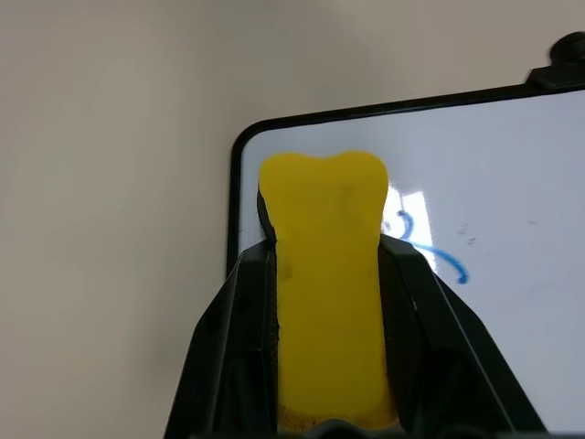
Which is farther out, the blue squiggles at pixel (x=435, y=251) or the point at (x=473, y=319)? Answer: The blue squiggles at pixel (x=435, y=251) sits farther back.
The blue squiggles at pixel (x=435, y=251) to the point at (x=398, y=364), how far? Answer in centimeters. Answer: About 4.6 centimeters apart.
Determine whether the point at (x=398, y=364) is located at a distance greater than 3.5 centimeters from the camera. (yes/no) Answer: yes
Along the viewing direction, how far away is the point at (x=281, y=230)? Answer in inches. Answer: Around 3.4 inches.
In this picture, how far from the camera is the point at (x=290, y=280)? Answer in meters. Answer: That's 0.080 meters.
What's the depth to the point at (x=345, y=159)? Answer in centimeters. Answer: Its depth is about 9.6 centimeters.
